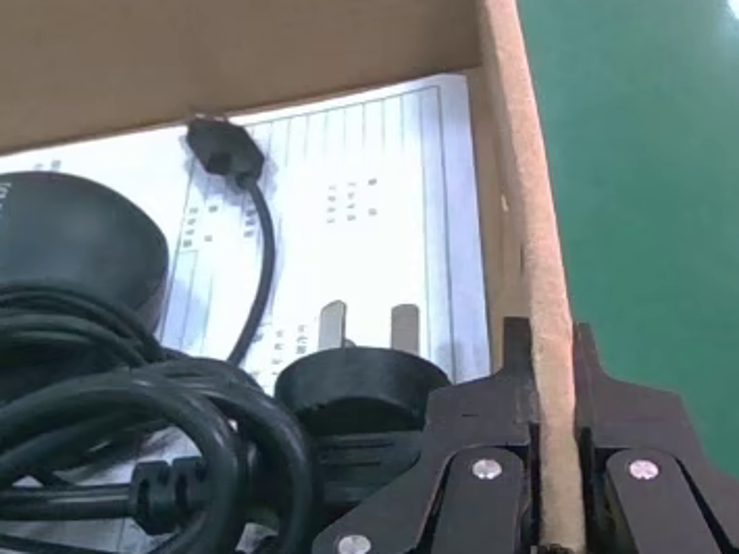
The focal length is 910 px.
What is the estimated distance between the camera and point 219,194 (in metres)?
0.302

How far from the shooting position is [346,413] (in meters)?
0.192

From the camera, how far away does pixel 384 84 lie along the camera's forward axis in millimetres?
317

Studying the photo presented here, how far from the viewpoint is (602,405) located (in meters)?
0.126

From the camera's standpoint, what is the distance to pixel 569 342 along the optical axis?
144 millimetres

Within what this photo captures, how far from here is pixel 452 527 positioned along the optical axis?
0.328 feet

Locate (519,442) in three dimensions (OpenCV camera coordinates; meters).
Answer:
(0.020, 0.022, 0.118)

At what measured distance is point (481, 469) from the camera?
111 mm

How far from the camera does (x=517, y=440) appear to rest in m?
0.118

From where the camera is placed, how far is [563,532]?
12.0 centimetres
